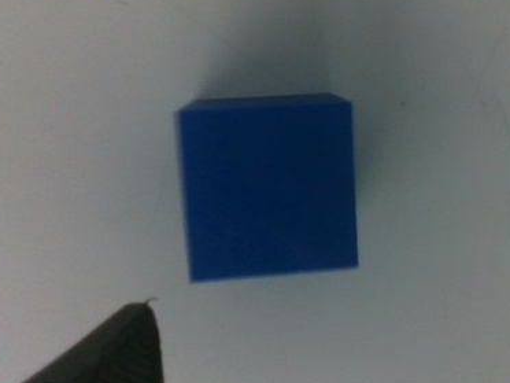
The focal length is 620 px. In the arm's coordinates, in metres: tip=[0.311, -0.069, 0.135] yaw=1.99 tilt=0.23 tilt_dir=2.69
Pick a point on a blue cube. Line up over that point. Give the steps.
Blue cube: pixel (268, 187)
Going straight down, the gripper lands at: (305, 246)
Error right in the picture ≈ -0.010 m
Error up in the picture ≈ 0.019 m
Picture right, in the arm's axes = (cos(yaw), sin(yaw)) = (cos(1.99), sin(1.99)) = (-0.407, 0.913)
Picture up, in the arm's axes = (-sin(yaw), cos(yaw)) = (-0.913, -0.407)
Move = error right × picture right + error up × picture up = -0.010 × (-0.407, 0.913) + 0.019 × (-0.913, -0.407) = (-0.013, -0.017) m
Target = tip + move = (0.311, -0.069) + (-0.013, -0.017) = (0.298, -0.086) m
Distance to move = √((-0.013)² + (-0.017)²) = 0.021 m
Lined up to begin with (within 0.02 m)? 0.021 ≥ 0.02, so no
